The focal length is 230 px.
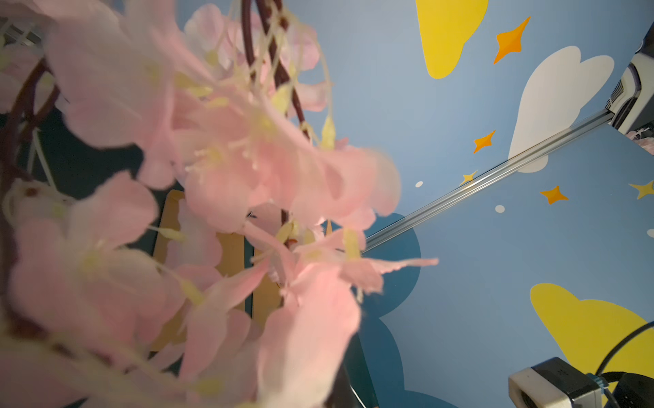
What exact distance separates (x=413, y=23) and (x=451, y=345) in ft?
2.451

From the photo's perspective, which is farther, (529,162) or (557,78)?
(529,162)

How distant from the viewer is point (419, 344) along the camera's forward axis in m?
0.717

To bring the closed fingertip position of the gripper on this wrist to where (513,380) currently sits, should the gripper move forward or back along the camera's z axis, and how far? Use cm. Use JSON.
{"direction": "forward", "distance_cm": 9.1}

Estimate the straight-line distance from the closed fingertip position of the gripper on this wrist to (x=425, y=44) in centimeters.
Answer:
48.7

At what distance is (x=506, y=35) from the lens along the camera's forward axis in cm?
42.1

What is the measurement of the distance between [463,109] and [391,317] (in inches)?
23.98

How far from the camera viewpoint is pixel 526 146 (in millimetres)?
693

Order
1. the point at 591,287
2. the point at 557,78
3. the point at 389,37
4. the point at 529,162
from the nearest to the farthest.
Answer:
the point at 389,37
the point at 557,78
the point at 591,287
the point at 529,162

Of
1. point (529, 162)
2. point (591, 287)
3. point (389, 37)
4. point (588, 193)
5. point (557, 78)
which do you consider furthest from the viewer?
point (529, 162)

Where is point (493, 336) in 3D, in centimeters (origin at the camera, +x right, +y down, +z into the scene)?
(47.5, 29.7, 63.5)

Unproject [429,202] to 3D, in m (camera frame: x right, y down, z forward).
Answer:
(0.377, -0.065, 0.809)

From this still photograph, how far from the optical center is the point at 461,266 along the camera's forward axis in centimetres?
72.6

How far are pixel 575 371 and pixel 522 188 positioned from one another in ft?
2.319

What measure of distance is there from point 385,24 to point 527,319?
742mm

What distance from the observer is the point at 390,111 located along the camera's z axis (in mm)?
485

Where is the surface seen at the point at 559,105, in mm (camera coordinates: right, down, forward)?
(614, -286, 594)

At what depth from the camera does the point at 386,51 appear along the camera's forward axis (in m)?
0.389

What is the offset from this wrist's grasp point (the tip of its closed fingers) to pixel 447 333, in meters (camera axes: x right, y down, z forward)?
(0.376, 0.264, 0.594)

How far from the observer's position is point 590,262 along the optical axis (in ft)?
1.921

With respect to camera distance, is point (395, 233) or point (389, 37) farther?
point (395, 233)

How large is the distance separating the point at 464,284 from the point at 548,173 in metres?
0.403

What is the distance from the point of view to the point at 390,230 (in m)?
0.862

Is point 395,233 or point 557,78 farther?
point 395,233

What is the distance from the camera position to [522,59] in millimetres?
468

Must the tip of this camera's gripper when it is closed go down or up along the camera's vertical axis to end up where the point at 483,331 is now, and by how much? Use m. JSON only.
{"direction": "down", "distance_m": 0.240}

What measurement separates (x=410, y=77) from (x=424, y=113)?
9.9cm
